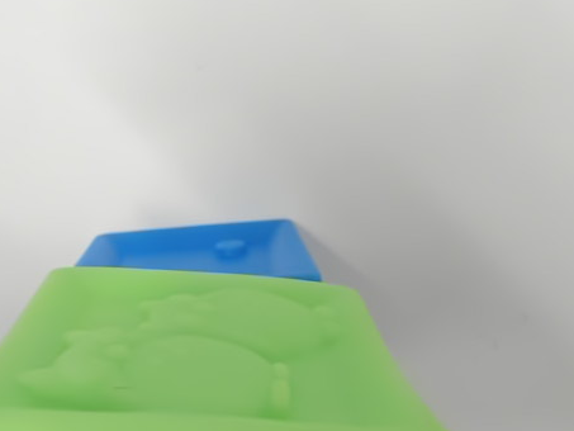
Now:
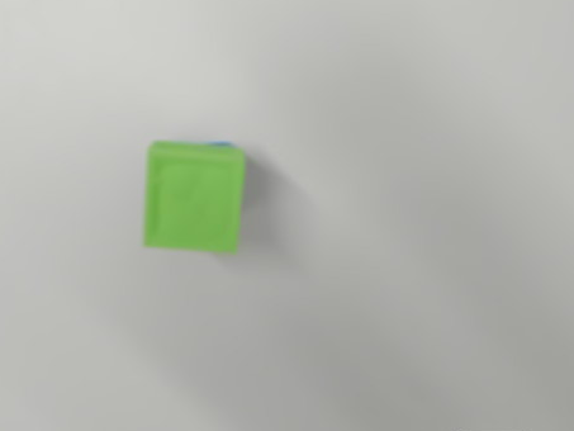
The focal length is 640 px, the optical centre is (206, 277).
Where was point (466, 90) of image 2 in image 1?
out of view
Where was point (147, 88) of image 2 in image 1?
[78, 77]
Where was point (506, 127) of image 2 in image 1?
out of view
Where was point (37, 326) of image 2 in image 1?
out of view
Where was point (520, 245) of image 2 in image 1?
out of view
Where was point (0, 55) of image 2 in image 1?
out of view
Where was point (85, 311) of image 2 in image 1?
out of view
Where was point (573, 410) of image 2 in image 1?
out of view
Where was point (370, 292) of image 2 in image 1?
out of view
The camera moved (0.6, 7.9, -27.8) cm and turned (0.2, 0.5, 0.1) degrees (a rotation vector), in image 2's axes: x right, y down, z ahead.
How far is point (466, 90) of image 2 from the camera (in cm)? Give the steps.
In image 1: out of view, so can't triangulate
Depth ≈ 44.3 cm
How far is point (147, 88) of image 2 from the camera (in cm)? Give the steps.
In image 1: (78, 77)
Lens distortion: small
Without the rotation = (78, 77) rotated by (-0.2, -0.5, -0.1) degrees = (72, 79)
Shift in x = 72 − 147 = -75 px
Pixels from centre = 72 − 206 = -134 px
Depth = (focal length × move right − pixels from centre × move ahead) / shift = (640 × 0.6 − (-134) × (-27.8)) / (-75) = (384 − 3725.2) / (-75) = -3341.2 / (-75) = 44.5 cm
